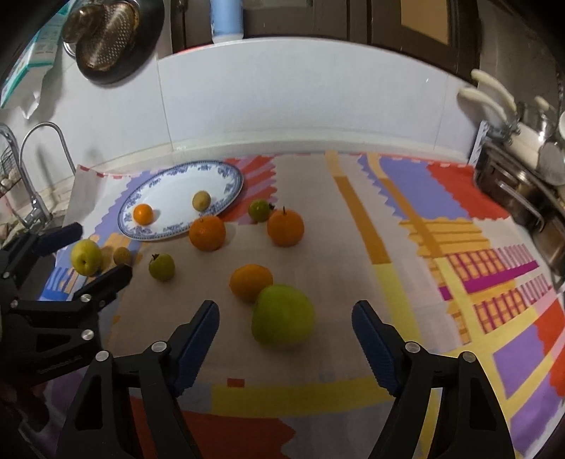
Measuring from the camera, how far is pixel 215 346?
0.515ft

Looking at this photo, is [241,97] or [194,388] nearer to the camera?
[194,388]

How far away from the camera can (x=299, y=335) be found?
0.444 ft

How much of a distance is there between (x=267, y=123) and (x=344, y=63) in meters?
0.185

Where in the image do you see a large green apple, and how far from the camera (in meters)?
[283,315], 0.135 meters

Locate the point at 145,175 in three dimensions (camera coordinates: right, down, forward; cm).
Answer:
(-29.7, -14.3, 37.5)

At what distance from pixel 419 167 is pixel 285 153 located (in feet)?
0.932

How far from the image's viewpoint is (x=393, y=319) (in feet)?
0.557

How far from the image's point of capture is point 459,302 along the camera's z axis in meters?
0.172

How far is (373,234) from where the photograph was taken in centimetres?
24.8

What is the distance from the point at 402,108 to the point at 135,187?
0.562 meters

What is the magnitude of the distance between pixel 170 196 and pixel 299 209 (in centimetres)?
21.3

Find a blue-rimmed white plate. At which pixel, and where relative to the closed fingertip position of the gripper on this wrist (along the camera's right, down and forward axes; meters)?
(226,176), offset (-0.099, -0.146, 0.208)

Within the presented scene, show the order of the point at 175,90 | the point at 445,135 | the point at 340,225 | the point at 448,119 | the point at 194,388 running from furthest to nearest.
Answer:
the point at 445,135, the point at 448,119, the point at 175,90, the point at 340,225, the point at 194,388

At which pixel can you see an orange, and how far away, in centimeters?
(250, 282), 17.3 centimeters

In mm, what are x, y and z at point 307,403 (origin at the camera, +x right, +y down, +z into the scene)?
(16, 115, 124)

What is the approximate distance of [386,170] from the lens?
36.9cm

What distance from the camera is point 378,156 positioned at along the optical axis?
1.270 feet

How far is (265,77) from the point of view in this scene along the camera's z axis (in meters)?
0.293

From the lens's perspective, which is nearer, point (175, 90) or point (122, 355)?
point (122, 355)

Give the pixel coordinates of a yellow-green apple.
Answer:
[85, 256]
